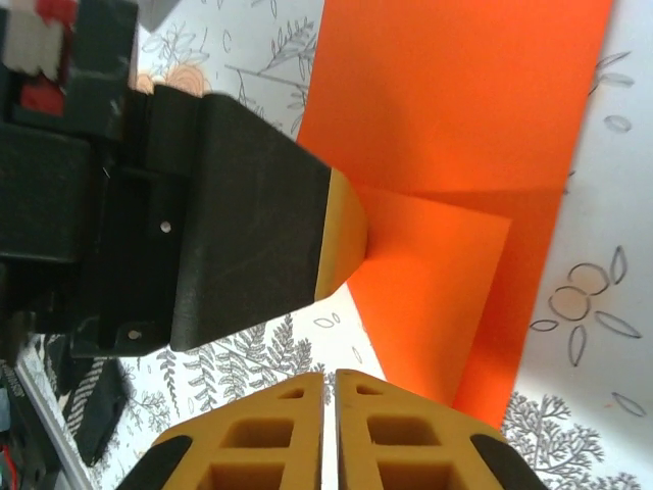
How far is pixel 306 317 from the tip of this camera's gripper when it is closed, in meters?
0.068

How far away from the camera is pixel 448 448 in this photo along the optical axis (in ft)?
0.199

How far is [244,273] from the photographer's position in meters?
0.095

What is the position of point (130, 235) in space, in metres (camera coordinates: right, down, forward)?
(-0.044, -0.002, 0.089)

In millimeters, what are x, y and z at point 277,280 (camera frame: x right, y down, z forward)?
(-12, 9, 100)

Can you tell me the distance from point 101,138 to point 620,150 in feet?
0.386

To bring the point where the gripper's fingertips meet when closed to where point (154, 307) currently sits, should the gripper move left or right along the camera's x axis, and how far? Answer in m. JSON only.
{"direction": "left", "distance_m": 0.041}

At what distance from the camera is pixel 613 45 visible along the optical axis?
10.3 centimetres

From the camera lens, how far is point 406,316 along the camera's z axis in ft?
0.438

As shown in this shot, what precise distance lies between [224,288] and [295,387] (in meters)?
0.028

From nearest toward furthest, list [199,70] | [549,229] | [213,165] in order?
[213,165] < [549,229] < [199,70]

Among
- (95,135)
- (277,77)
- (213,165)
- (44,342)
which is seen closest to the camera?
(95,135)

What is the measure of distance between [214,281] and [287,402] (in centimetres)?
3.2

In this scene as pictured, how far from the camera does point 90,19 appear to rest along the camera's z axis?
62mm

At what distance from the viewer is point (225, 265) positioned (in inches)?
3.65

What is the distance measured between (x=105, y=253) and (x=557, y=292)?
0.114 m

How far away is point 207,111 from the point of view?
0.091 metres

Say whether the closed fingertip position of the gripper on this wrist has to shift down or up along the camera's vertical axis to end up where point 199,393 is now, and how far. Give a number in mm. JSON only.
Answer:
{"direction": "down", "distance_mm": 41}

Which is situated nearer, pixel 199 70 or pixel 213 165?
pixel 213 165

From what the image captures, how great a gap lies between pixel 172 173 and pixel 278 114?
0.294 ft

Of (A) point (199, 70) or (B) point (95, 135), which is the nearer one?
(B) point (95, 135)

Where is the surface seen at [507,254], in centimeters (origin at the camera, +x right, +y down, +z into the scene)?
(5.2, 0.3, 11.6)

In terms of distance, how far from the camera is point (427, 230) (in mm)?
129

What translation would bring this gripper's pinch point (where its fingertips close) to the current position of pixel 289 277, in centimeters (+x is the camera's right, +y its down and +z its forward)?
(-1.0, -2.6, 0.8)

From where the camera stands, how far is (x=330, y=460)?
15.3cm

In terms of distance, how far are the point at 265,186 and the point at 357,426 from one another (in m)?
0.057
